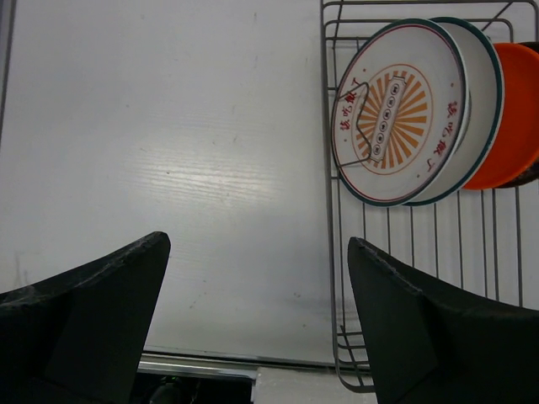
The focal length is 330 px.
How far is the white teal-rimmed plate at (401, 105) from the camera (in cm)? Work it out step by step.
Real span ≈ 17.4 cm
Edges: (383, 206), (417, 18)
Span in pixels = √((417 − 383)² + (206 − 18)²) = 191 px
Depth = focal length × real span ÷ span in pixels = 330 × 17.4 ÷ 191 = 30.1 cm
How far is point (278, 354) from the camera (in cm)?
41.7
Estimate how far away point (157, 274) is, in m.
0.136
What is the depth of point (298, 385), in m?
0.408
